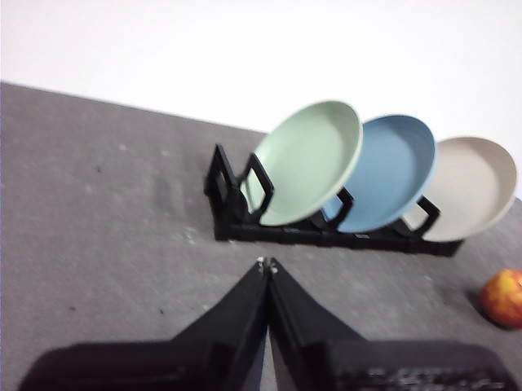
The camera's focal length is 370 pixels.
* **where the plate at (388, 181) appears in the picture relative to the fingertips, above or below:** above
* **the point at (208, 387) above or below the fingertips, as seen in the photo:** below
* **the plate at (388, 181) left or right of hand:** right
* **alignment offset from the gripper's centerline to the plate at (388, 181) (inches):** right by 6.7, down by 3.6
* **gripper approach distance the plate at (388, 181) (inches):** 14.9
